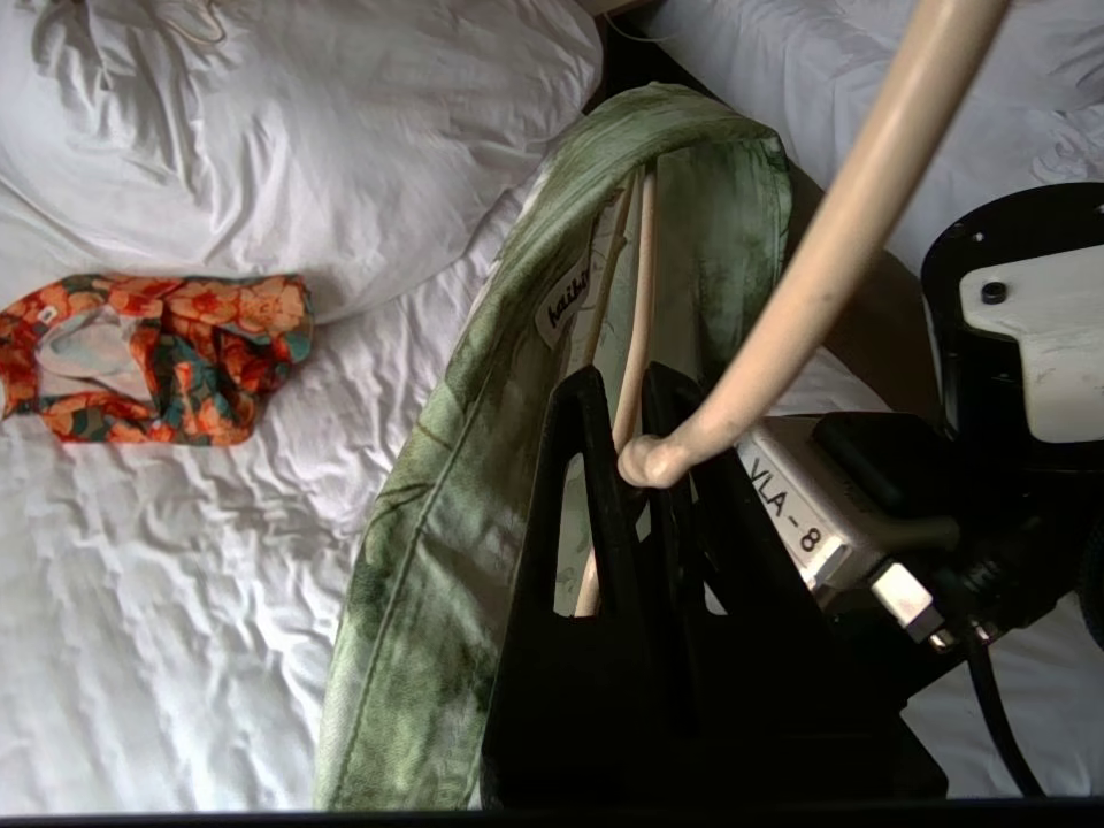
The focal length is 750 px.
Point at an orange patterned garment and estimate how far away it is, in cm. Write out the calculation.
Position in the image: (156, 355)
Edges: (149, 441), (150, 276)
Size in the image = sqrt((150 - 149)^2 + (441 - 276)^2) = 165 px
True size: about 22.8 cm
Distance = focal length * true size / size in the image = 750 * 22.8 / 165 = 103.6 cm
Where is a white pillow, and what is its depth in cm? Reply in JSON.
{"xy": [224, 139], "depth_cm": 96.7}
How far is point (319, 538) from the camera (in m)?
0.934
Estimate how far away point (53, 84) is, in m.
0.869
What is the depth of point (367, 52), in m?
1.039
